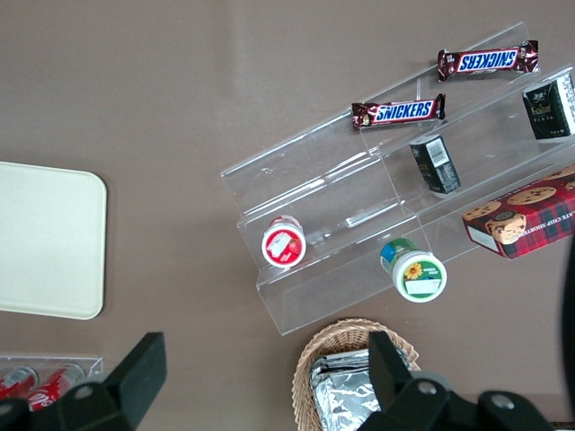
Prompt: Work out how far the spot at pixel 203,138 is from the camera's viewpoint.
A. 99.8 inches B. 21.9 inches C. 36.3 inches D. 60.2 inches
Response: B

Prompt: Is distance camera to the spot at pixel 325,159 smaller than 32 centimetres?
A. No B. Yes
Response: A

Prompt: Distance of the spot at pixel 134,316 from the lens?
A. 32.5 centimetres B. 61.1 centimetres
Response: B

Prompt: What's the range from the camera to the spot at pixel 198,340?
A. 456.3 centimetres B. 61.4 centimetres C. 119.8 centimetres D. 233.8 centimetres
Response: B

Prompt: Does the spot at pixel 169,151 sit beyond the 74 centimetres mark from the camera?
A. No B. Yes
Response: A

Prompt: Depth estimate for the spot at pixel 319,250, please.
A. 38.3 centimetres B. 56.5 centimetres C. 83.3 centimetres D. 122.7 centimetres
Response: B

